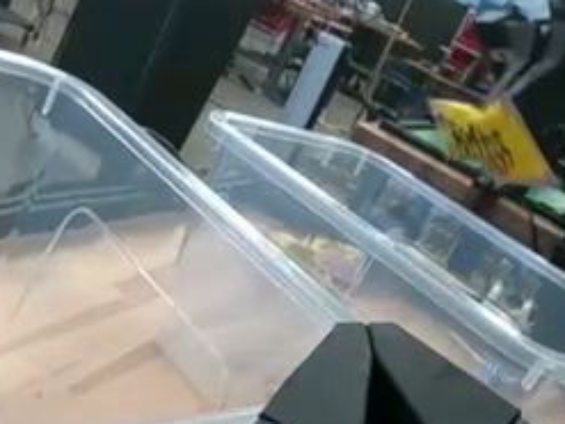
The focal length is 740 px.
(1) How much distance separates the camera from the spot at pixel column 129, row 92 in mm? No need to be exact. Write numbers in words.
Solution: two thousand nine hundred sixty-seven millimetres
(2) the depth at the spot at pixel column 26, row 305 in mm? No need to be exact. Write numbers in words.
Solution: four hundred forty-nine millimetres
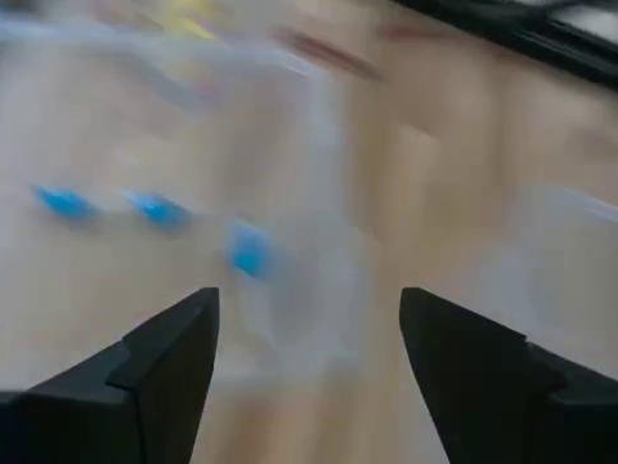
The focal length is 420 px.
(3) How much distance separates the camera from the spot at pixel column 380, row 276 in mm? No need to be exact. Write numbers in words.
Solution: three hundred seventy-two millimetres
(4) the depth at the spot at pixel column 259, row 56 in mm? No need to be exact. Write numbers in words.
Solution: four hundred fifty millimetres
